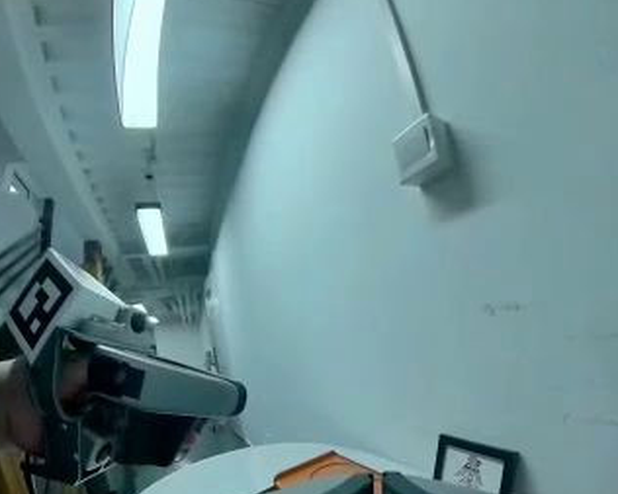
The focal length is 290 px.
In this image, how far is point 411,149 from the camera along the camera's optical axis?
45.4cm

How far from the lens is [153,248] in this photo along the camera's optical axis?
3.17 meters

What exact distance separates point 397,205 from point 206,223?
3329 mm

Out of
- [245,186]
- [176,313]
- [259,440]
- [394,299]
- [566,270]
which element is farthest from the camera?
[176,313]

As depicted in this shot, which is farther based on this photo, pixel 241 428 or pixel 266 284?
pixel 241 428

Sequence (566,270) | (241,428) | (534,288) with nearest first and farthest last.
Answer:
(566,270)
(534,288)
(241,428)

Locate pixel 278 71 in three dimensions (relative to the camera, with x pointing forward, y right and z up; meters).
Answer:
(1.272, -0.150, 0.753)

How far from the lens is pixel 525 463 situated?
0.25 m

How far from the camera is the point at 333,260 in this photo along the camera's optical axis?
31.20 inches

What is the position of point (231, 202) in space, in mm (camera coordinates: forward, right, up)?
(2231, -555, 330)

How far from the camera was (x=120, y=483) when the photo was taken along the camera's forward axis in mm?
1752

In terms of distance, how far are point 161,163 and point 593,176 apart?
2676mm

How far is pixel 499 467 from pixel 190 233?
383.7cm

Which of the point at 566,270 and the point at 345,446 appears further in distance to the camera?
the point at 345,446

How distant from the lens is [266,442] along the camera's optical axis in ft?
5.91

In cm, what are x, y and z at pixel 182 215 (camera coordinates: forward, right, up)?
(328.6, -135.6, 36.8)

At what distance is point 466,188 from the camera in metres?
0.41

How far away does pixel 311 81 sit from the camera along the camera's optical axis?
0.94m

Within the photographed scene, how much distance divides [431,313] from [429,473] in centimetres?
32.3

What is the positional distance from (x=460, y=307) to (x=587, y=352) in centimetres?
19.8

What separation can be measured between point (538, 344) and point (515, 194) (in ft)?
0.65

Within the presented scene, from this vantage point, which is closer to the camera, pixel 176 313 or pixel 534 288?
pixel 534 288

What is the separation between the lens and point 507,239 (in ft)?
1.10
